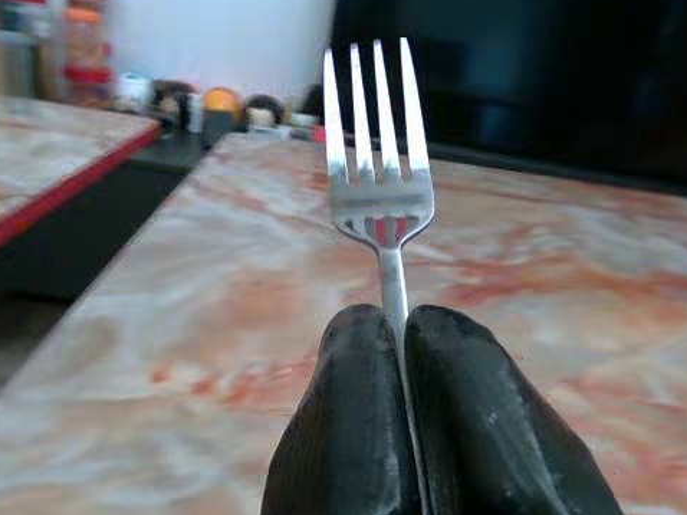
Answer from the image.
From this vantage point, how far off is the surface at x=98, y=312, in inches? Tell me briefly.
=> From the lens, the surface at x=98, y=312 is about 13.3 in away.
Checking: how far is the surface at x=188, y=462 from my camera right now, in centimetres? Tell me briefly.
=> The surface at x=188, y=462 lies at roughly 24.0 cm from the camera.
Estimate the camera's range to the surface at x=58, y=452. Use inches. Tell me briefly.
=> In this image, the depth of the surface at x=58, y=452 is roughly 9.3 in.
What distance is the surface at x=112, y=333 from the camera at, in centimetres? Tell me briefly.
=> The distance from the camera to the surface at x=112, y=333 is 32.2 cm.
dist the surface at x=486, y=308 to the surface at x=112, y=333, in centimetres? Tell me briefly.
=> The distance of the surface at x=486, y=308 from the surface at x=112, y=333 is about 24.9 cm.
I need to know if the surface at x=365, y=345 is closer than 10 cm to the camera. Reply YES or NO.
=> YES
